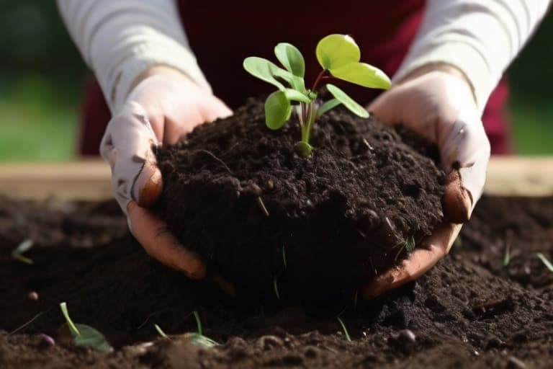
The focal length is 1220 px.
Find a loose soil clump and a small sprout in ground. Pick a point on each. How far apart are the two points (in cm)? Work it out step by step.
Loose soil clump: pixel (299, 202), depth ~ 82.4 cm
Small sprout in ground: pixel (305, 99), depth ~ 84.3 cm
Offset in the image plane ~ 7.1 cm
Depth offset = 84.3 - 82.4 = 1.9 cm
Distance = sqrt(offset in the image plane**2 + depth offset**2) = sqrt(7.1**2 + 1.9**2) = 7.3 cm
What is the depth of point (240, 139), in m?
0.89
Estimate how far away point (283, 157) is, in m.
0.86
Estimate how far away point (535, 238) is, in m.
1.15
